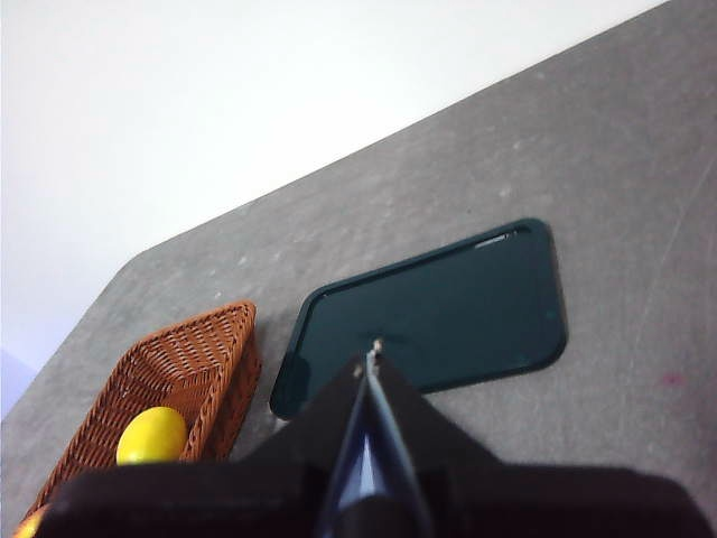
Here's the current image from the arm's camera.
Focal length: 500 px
what depth is the point at (421, 124) at
Answer:
0.761 metres
What's the difference between how far the basket at (192, 371) is and how far the lemon at (152, 435) is from the camera?
Answer:
0.127 metres
How much distance separates the camera from the point at (91, 188)?
Answer:
0.974 metres
Estimate depth: the point at (70, 163).
Answer:
0.941 metres
Is the point at (287, 284) or the point at (152, 321) the nearer one?
Answer:
The point at (287, 284)
how far is the point at (136, 333) from the basket at (192, 371) in real life
Answer:
0.257 metres
does the point at (136, 333) sit further than 0.4 metres away from the lens
Write 1 for yes and 0 for no.
Answer:
1
What's the distance from my viewpoint to the point at (314, 138)?
Answer:
0.830 metres
